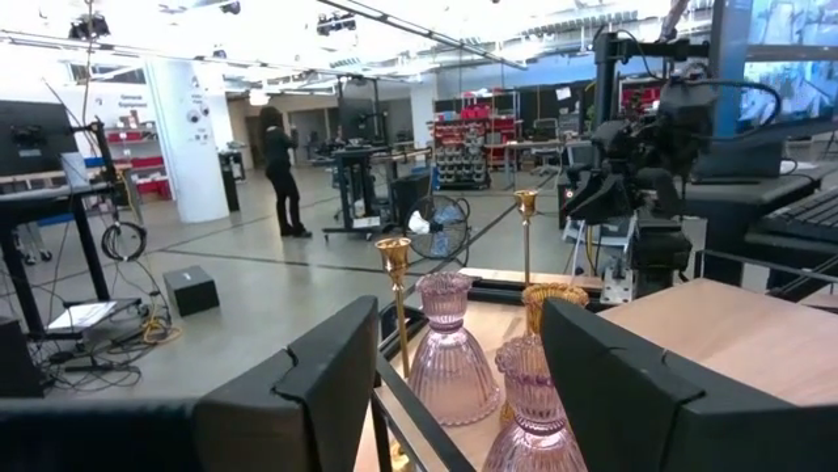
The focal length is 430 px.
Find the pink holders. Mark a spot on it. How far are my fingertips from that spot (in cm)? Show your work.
Where the fingertips would meet: at (462, 314), depth ≈ 11.0 cm
Pink holders: at (452, 348), depth ≈ 30.3 cm
Forward = object depth - fingertip depth = 30.3 - 11.0 = 19.3 cm
Right of the fingertips ≈ 1.1 cm
Down from the fingertips ≈ 5.8 cm
Straight-line distance = sqrt(forward^2 + right^2 + down^2) = sqrt(19.3^2 + 1.1^2 + 5.8^2) = 20.2 cm
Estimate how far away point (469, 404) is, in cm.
30.4
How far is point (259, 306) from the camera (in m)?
2.737
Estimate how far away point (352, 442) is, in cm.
8.3
